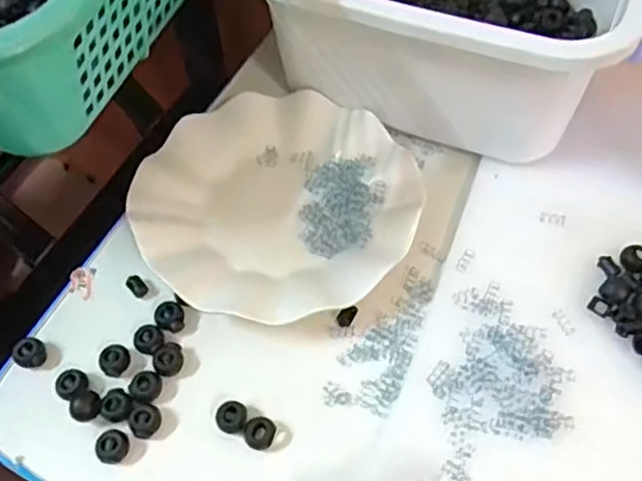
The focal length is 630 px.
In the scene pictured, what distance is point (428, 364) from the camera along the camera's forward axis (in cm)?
37.0

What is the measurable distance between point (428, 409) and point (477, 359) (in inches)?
1.68

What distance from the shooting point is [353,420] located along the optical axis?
1.188 feet

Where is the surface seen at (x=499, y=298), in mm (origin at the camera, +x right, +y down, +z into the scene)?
(110, 35, 388)

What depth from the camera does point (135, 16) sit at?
1.102 ft

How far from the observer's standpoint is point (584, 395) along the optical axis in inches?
14.05

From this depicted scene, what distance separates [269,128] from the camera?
0.462m

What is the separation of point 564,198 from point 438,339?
139 millimetres

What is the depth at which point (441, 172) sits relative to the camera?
1.489 ft

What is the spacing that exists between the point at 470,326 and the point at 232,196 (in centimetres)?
18.2

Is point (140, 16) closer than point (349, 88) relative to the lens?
Yes

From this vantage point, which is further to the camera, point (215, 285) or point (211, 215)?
point (211, 215)

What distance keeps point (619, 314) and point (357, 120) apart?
8.46 inches

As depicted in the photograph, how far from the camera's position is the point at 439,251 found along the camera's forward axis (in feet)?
1.378

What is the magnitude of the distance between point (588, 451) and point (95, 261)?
320mm

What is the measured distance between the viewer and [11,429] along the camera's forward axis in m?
0.360

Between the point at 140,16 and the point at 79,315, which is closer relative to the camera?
the point at 140,16

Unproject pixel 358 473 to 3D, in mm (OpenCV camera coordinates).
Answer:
(21, 128, 348)

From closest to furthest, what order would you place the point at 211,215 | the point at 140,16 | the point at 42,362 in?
the point at 140,16 < the point at 42,362 < the point at 211,215

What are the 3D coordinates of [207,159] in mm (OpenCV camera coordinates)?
(-80, -58, 447)

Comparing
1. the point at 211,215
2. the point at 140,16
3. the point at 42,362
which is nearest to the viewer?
the point at 140,16

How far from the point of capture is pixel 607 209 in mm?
420

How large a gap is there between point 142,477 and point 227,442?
0.050 m
